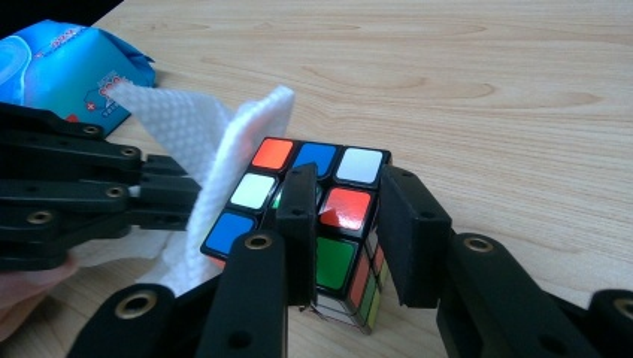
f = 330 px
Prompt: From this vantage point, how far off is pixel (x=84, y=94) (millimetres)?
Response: 250 mm

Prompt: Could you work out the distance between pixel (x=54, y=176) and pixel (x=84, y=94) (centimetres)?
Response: 15.7 cm

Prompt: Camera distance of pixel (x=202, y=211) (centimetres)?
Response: 10.6 cm

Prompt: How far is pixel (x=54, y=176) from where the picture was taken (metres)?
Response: 0.129 m

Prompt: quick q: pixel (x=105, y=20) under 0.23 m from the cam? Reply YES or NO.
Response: NO

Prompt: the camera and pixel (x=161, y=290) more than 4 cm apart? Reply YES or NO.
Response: YES

